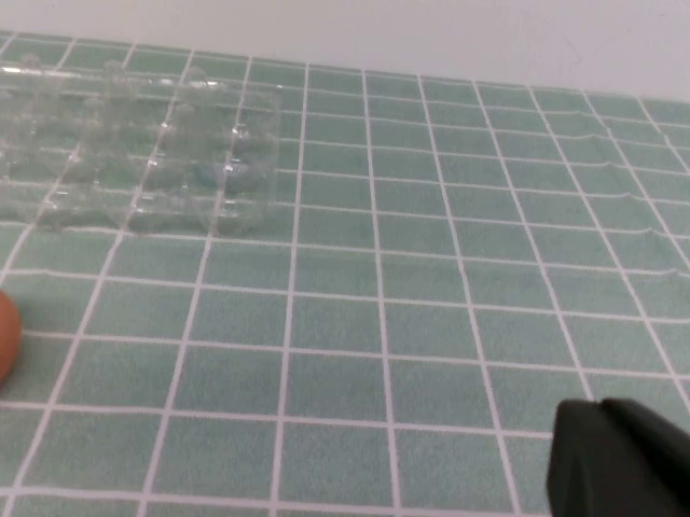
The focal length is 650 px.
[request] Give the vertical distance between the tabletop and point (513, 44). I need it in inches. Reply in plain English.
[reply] Its height is 1.2in.
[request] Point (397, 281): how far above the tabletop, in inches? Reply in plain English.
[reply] It's 0.0in up.
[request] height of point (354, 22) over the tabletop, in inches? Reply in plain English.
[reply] It's 1.3in up.
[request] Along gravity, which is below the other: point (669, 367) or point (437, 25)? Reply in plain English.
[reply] Point (669, 367) is lower.
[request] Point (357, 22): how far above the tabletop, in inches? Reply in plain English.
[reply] It's 1.3in up.
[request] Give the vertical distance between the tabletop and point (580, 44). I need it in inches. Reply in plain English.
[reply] It's 1.4in up.
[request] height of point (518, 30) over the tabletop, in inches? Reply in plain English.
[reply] It's 1.6in up.
